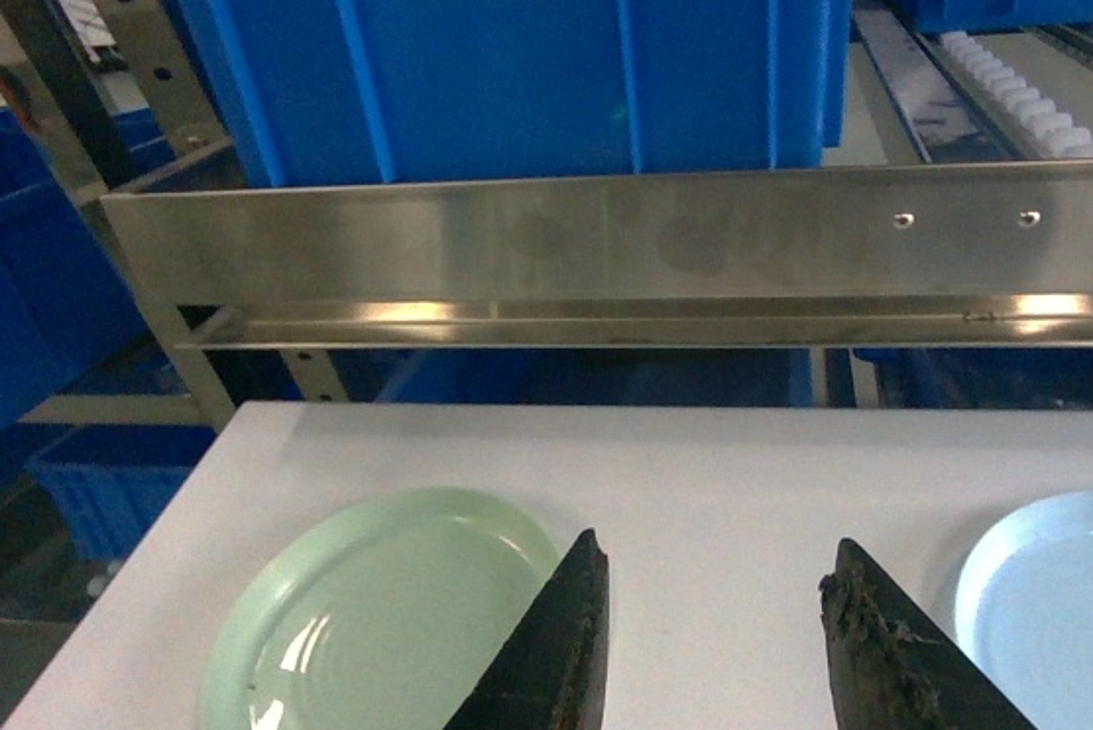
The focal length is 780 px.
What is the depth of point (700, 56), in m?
0.35
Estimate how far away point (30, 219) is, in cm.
69.0
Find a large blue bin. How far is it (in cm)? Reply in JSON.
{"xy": [407, 36], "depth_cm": 37.7}
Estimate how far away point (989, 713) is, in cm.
6.9
